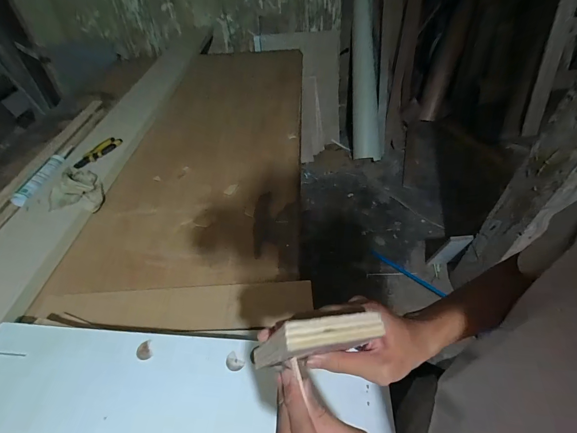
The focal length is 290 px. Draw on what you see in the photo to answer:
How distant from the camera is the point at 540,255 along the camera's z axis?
327mm

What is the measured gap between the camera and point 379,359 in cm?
26.2

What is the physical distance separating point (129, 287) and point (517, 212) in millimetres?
1353

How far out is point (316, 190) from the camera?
7.328ft

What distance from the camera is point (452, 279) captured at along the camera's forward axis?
5.608 feet

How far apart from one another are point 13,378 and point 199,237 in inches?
17.51

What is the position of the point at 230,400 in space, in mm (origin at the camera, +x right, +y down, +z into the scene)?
(-97, 305, 479)

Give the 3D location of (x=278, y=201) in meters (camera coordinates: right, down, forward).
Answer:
(-0.032, -0.046, 0.899)

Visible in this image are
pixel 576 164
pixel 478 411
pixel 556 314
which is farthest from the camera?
pixel 576 164

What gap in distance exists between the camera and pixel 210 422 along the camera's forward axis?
0.46 meters

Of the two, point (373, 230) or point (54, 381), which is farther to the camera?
point (373, 230)

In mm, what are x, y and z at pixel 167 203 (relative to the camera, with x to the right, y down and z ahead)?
(-385, -40, 917)

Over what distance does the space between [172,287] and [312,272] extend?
1.14m

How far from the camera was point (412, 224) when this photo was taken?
6.699 feet

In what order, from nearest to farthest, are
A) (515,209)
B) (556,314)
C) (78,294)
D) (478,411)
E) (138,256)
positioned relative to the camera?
(556,314)
(478,411)
(78,294)
(138,256)
(515,209)

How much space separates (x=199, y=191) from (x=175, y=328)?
0.43 m

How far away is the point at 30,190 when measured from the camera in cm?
96.6

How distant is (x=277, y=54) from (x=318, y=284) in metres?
1.70

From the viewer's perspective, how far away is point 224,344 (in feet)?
1.76

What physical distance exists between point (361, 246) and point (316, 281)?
435 mm

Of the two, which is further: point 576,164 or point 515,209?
point 515,209

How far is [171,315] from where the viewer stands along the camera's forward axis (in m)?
0.64

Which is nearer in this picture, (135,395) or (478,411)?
(478,411)
